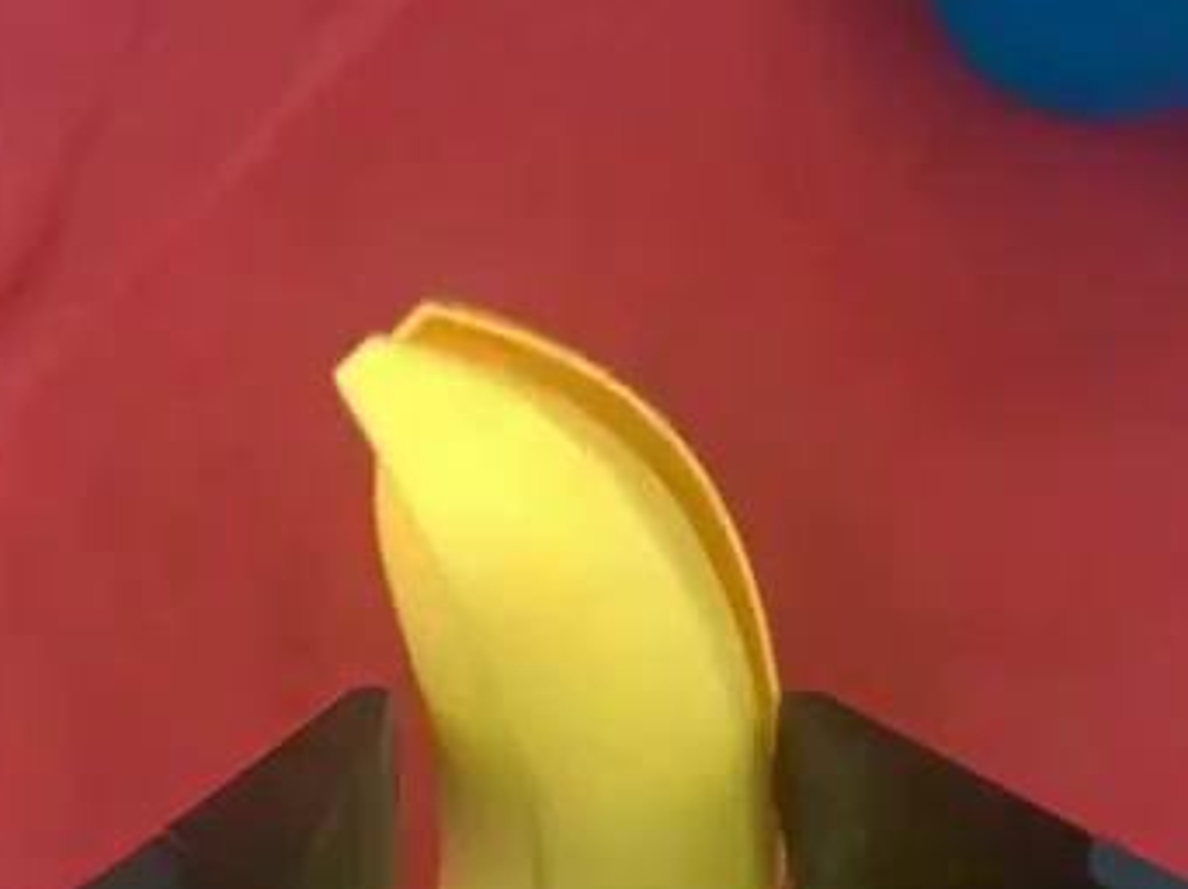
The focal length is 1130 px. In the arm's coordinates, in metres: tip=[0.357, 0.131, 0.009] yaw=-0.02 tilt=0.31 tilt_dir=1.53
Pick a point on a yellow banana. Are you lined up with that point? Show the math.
Yellow banana: at (557, 814)
Going straight down, the gripper lands at: (611, 751)
Error right in the picture: about -0.005 m
Error up in the picture: about -0.006 m
Picture right, in the arm's axes = (cos(yaw), sin(yaw)) = (cos(-0.02), sin(-0.02)) = (1.000, -0.020)
Picture up, in the arm's axes = (-sin(yaw), cos(yaw)) = (0.020, 1.000)
Move = error right * picture right + error up * picture up = -0.005 * (1.000, -0.020) + (-0.006) * (0.020, 1.000) = (-0.005, -0.006) m
Target = tip + move = (0.357, 0.131) + (-0.005, -0.006) = (0.352, 0.125) m
Distance to move = sqrt((-0.005)^2 + (-0.006)^2) = 0.008 m
Lined up (within 0.02 m)? 0.008 < 0.02, so yes
